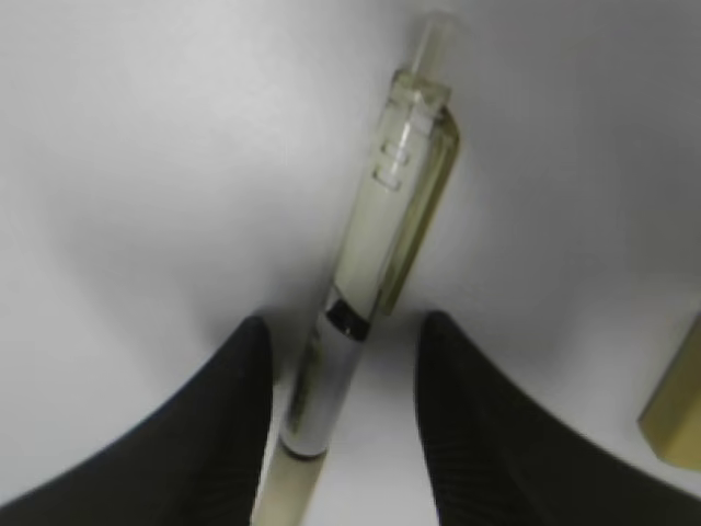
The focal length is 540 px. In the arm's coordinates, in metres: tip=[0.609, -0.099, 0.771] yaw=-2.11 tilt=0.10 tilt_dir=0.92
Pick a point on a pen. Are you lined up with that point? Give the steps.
Pen: pixel (351, 330)
Where the gripper would land: (347, 355)
Offset right in the picture ≈ 0.001 m
Offset up in the picture ≈ 0.012 m
Picture right, in the arm's axes = (cos(yaw), sin(yaw)) = (cos(-2.11), sin(-2.11)) = (-0.513, -0.858)
Picture up, in the arm's axes = (-sin(yaw), cos(yaw)) = (0.858, -0.513)
Move = offset right · picture right + offset up · picture up = 0.001 · (-0.513, -0.858) + 0.012 · (0.858, -0.513) = (0.010, -0.007) m
New position = tip + move = (0.609, -0.099) + (0.010, -0.007) = (0.619, -0.106) m
Distance to move = √(0.010² + (-0.007)²) = 0.012 m
Lined up (within 0.02 m)? 0.012 < 0.02, so yes
